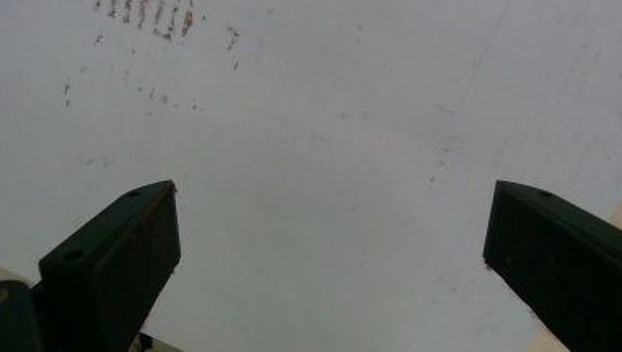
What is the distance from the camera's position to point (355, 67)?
246mm

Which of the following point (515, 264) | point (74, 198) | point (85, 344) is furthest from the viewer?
point (74, 198)

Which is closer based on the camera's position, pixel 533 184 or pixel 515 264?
pixel 515 264

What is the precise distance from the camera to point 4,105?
0.27 meters

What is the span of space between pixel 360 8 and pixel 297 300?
221mm

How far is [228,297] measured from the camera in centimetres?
28.7

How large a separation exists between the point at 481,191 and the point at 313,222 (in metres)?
0.12

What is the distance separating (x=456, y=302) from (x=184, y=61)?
0.27m

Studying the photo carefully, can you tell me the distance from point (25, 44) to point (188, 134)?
0.474 feet

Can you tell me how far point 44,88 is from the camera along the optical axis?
0.876ft

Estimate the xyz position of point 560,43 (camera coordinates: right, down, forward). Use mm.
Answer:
(162, -86, 234)

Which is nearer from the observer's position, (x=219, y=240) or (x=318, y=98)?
(x=318, y=98)

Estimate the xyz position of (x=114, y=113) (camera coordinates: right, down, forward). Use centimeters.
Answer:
(-15.2, -4.8, 26.6)

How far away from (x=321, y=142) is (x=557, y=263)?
0.19 m

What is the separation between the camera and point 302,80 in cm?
25.1

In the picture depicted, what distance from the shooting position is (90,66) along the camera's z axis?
26.1cm

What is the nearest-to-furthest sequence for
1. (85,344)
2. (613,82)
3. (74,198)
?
1. (85,344)
2. (613,82)
3. (74,198)

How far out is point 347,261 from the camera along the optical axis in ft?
0.90

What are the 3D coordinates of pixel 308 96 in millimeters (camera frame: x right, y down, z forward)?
(-2, -56, 253)

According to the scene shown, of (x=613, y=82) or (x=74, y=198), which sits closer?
(x=613, y=82)

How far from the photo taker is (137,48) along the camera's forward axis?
0.26 meters

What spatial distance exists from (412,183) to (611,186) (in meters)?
0.13

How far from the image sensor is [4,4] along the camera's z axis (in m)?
0.26
